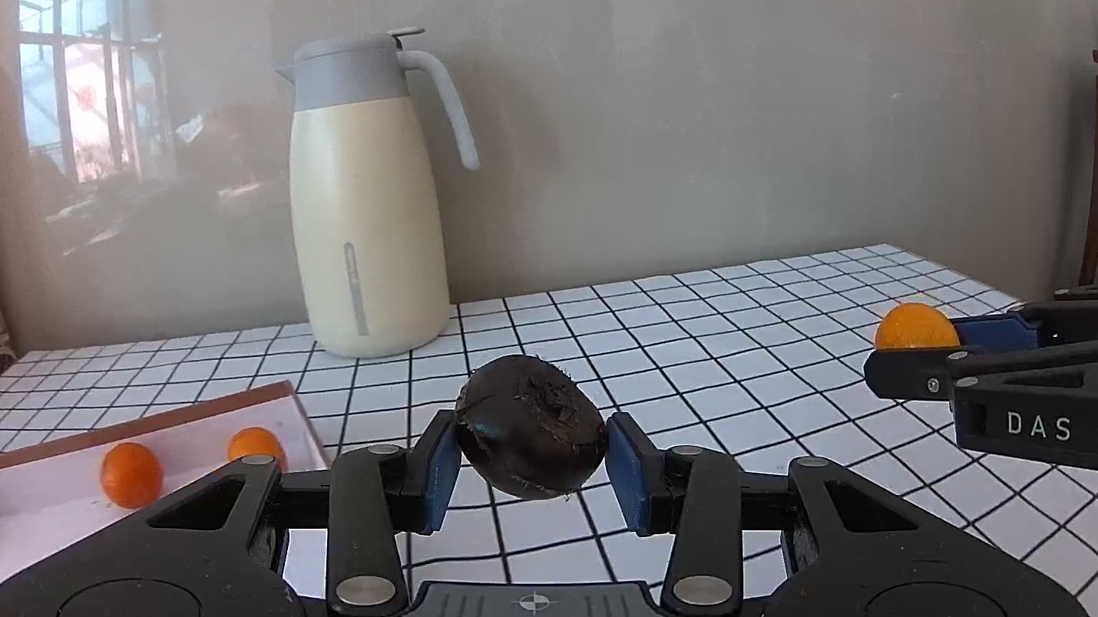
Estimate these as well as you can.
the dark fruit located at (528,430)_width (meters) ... 0.040
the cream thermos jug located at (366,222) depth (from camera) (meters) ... 0.444
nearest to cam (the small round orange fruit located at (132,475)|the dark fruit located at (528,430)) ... dark fruit
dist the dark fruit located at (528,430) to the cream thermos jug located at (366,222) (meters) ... 0.348
